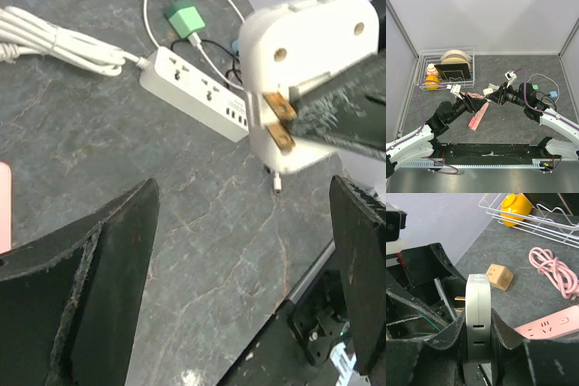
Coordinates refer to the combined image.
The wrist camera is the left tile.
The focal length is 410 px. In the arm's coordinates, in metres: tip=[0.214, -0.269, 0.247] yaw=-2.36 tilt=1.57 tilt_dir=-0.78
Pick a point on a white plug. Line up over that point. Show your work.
White plug: pixel (315, 64)
Where the gripper would land: (12, 322)
Error right in the image ≈ -0.002 m
Error up in the image ≈ 0.033 m
Image right, in the arm's axes = (cos(yaw), sin(yaw)) = (cos(-2.36), sin(-2.36)) = (-0.710, -0.704)
Image up, in the arm's axes = (-sin(yaw), cos(yaw)) = (0.704, -0.710)
Move = error right × image right + error up × image up = -0.002 × (-0.710, -0.704) + 0.033 × (0.704, -0.710) = (0.025, -0.022) m
New position = tip + move = (0.214, -0.269) + (0.025, -0.022) = (0.239, -0.291) m
Distance to move = √(0.025² + (-0.022)²) = 0.033 m
Lined up to begin with (within 0.02 m)? 0.033 ≥ 0.02, so no
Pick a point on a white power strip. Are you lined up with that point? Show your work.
White power strip: pixel (195, 90)
Where the gripper would land: (12, 322)
Error right in the image ≈ 0.101 m
Error up in the image ≈ 0.277 m
Image right, in the arm's axes = (cos(yaw), sin(yaw)) = (cos(-2.36), sin(-2.36)) = (-0.710, -0.704)
Image up, in the arm's axes = (-sin(yaw), cos(yaw)) = (0.704, -0.710)
Move = error right × image right + error up × image up = 0.101 × (-0.710, -0.704) + 0.277 × (0.704, -0.710) = (0.123, -0.268) m
New position = tip + move = (0.214, -0.269) + (0.123, -0.268) = (0.337, -0.537) m
Distance to move = √(0.123² + (-0.268)²) = 0.295 m
Lined up (within 0.02 m)? 0.295 ≥ 0.02, so no
